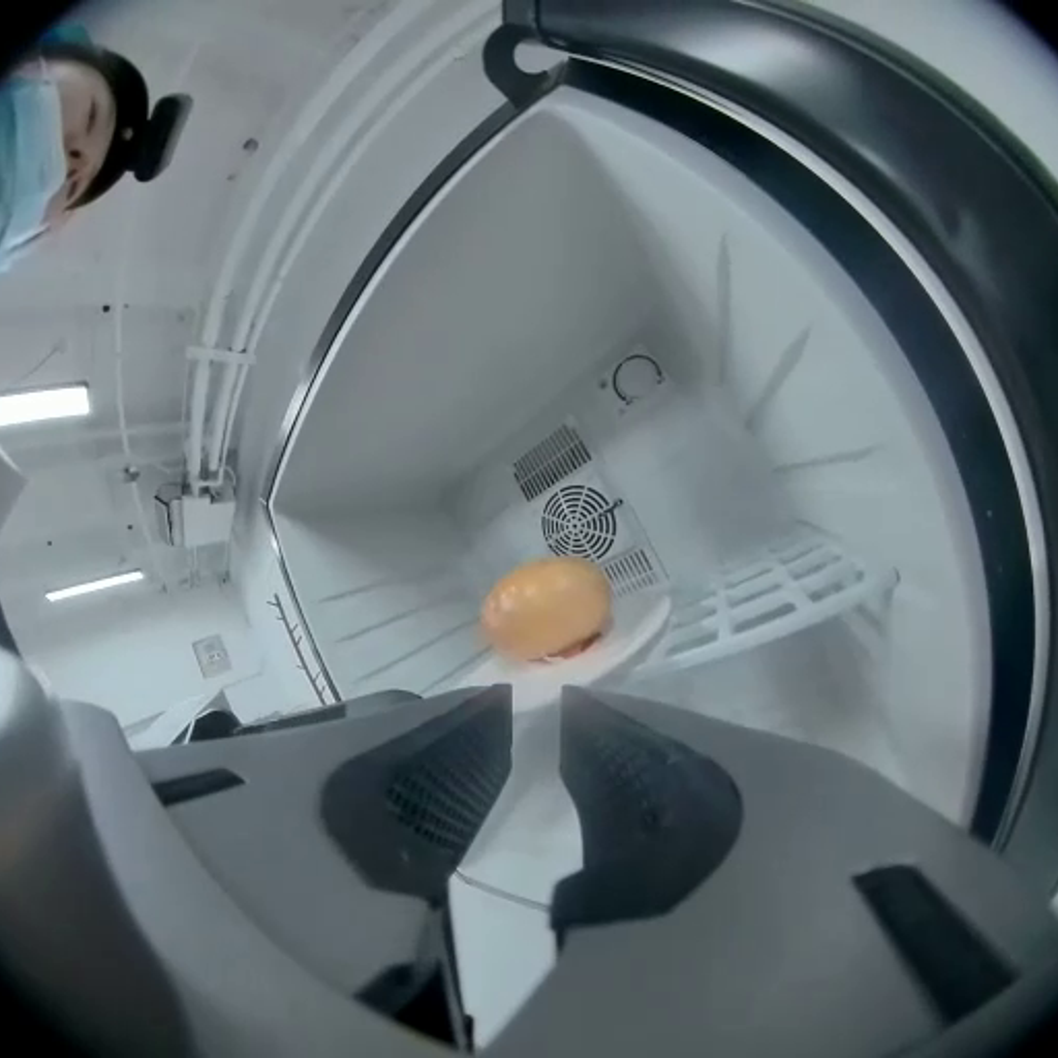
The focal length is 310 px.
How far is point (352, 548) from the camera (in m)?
0.30
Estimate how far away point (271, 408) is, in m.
1.58
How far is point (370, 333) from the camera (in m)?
0.15
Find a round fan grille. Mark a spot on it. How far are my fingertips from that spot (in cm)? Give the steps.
Where the fingertips would meet: pixel (520, 677), depth: about 10.7 cm
Round fan grille: pixel (577, 513), depth: about 31.6 cm
Ahead = object depth - fingertip depth = 31.6 - 10.7 = 20.9 cm
Right of the fingertips: about 4.5 cm
Down from the fingertips: about -7.1 cm
Total distance = sqrt(ahead^2 + right^2 + down^2) = sqrt(20.9^2 + 4.5^2 + (-7.1)^2) = 22.5 cm
